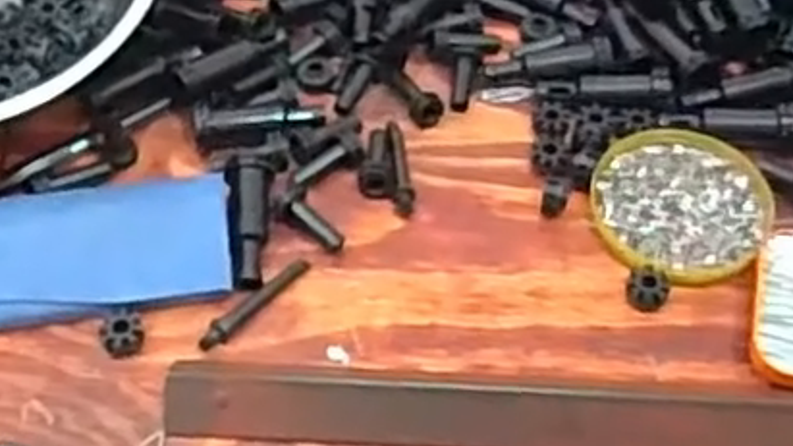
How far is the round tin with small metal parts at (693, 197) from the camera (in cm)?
58.3
